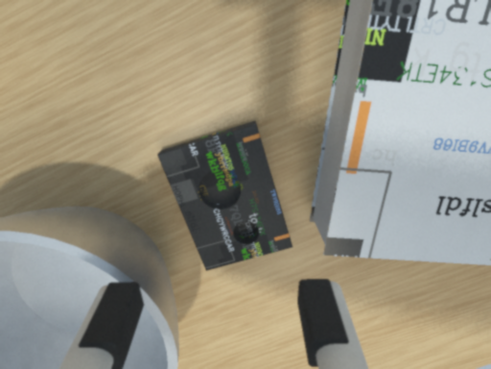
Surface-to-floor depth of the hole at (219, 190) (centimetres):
0.5
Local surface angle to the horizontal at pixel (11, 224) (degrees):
82
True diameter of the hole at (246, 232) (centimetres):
1.3
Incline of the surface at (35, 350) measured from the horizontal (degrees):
70
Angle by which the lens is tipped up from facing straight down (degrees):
21
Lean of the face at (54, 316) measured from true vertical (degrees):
90
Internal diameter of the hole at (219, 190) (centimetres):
2.0
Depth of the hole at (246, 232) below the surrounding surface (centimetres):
0.7
